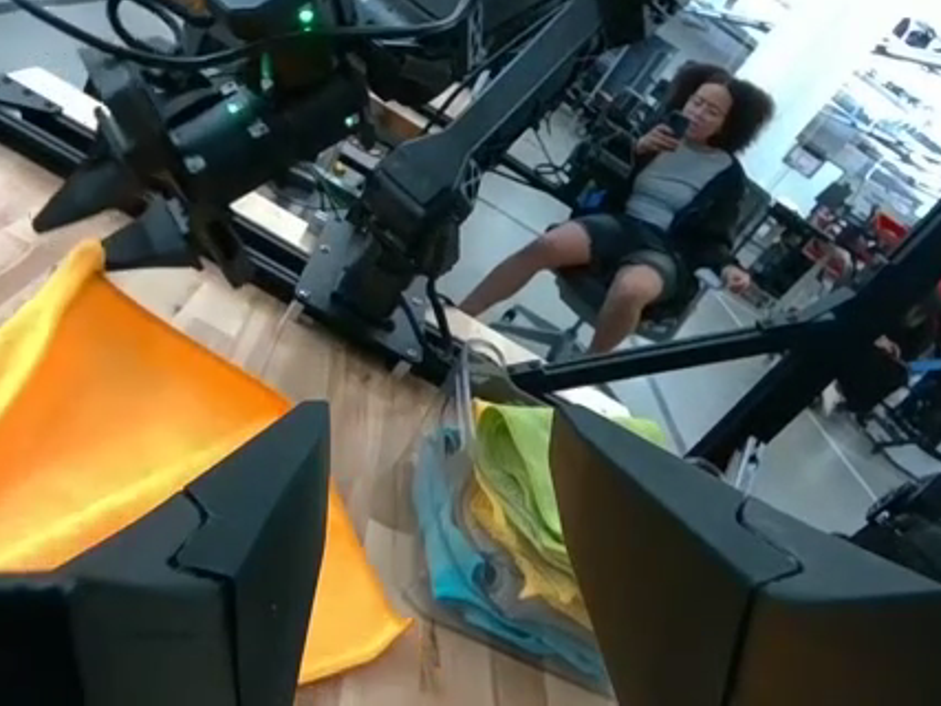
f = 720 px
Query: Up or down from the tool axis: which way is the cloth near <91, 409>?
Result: Down
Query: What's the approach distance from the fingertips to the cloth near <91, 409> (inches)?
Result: 10.5 inches
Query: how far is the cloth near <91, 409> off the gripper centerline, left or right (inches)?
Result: Left by 7.1 inches
